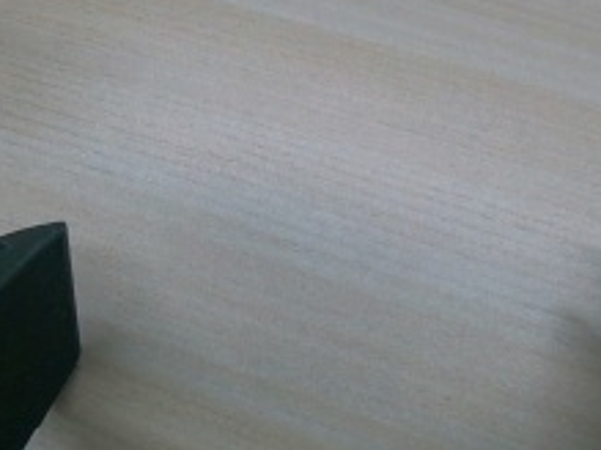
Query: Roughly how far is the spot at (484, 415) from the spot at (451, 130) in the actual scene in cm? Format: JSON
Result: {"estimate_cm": 7.3}
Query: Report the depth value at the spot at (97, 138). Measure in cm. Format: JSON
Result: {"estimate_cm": 15.5}
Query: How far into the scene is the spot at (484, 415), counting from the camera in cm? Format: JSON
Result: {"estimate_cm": 12.5}
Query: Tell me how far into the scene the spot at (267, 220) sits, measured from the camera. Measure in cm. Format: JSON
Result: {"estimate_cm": 14.5}
